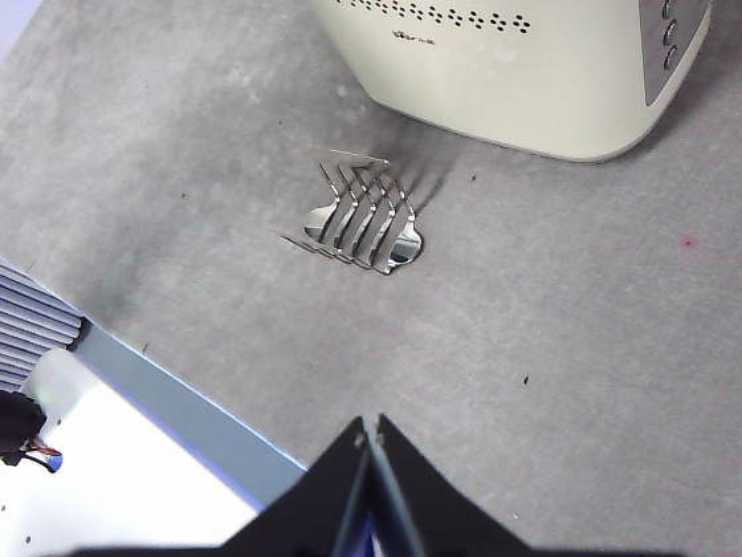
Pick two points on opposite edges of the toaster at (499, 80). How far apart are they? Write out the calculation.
Actual size ≈ 23.1 cm
Opposite edges: (359, 80), (683, 80)
Size in the image = 683 − 359 = 324 px
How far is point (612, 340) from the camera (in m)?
0.381
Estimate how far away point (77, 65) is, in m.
0.786
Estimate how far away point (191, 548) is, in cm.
5.9
